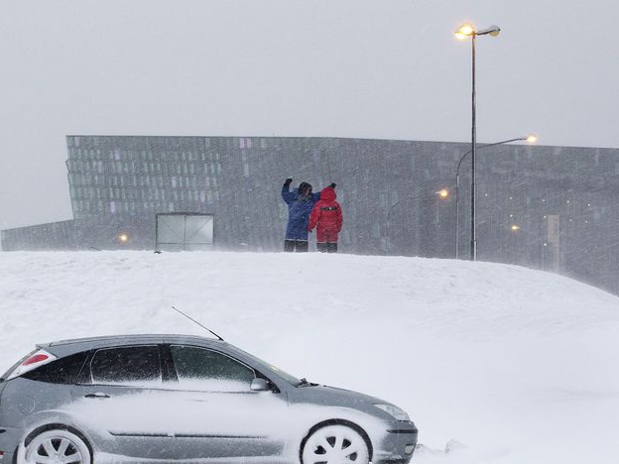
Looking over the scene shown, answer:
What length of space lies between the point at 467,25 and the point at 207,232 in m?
9.63

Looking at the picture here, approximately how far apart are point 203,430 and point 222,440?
16 centimetres

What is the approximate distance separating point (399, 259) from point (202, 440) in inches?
516

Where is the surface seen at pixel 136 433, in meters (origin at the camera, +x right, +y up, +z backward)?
(-1.33, -1.55, -6.74)

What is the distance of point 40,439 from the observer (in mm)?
6632

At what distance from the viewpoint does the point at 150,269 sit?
16998 mm

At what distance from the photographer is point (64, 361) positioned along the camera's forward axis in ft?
22.5

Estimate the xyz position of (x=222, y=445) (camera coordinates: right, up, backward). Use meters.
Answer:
(-0.67, -1.65, -6.78)

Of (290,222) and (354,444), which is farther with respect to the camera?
(290,222)

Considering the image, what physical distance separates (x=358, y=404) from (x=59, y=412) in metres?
2.31

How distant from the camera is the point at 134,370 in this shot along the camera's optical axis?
690 centimetres

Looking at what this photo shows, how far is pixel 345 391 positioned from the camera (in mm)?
7227

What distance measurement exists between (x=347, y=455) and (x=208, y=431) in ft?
3.61

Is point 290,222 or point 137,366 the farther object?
point 290,222

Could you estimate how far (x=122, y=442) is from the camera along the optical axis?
6.73 m

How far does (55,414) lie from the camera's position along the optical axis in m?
6.66

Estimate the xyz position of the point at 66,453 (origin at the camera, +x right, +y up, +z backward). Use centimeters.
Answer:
(-185, -169, -670)

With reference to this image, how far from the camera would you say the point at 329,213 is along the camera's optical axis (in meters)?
20.1

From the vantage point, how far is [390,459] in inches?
275

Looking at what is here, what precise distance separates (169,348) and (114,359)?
1.42 feet
